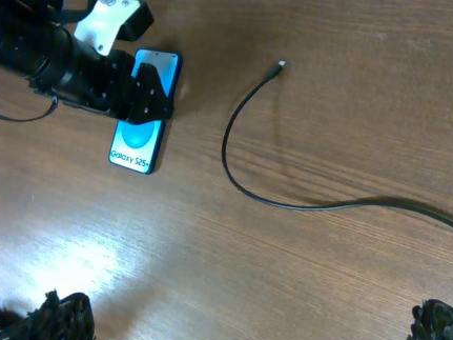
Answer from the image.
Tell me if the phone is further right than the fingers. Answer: No.
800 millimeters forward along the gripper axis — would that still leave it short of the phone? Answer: No.
